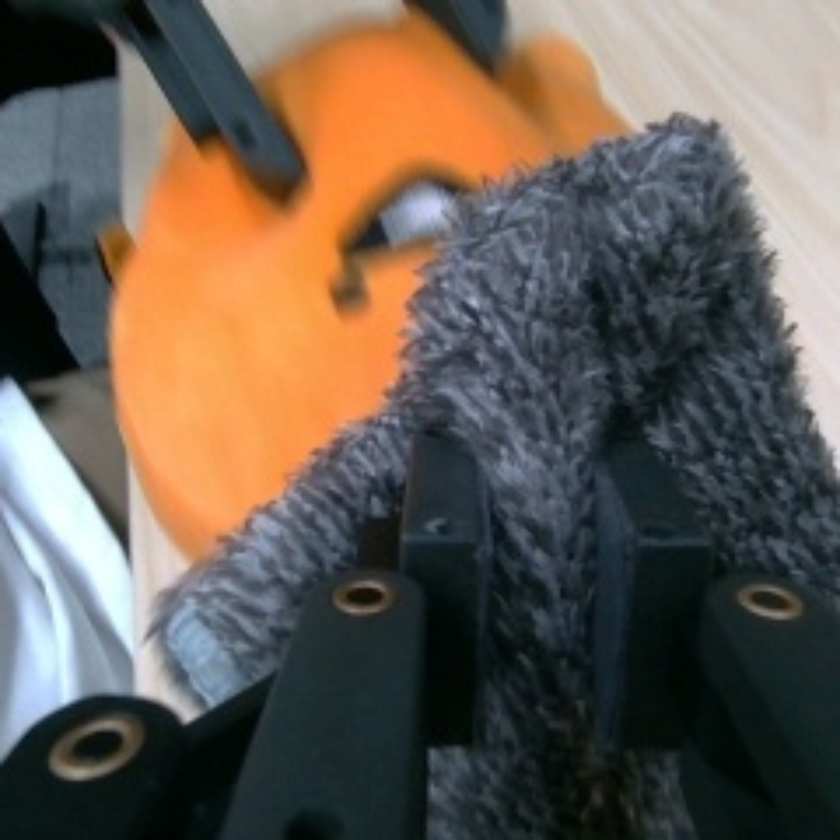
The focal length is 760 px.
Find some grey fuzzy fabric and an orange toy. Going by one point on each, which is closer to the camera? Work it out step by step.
Grey fuzzy fabric: pixel (600, 309), depth ≈ 8.9 cm
Orange toy: pixel (253, 355), depth ≈ 11.5 cm
Comparison: 8.9 < 11.5
Answer: grey fuzzy fabric
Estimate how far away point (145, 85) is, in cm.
33.3
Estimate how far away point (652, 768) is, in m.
0.084
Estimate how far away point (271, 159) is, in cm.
12.3
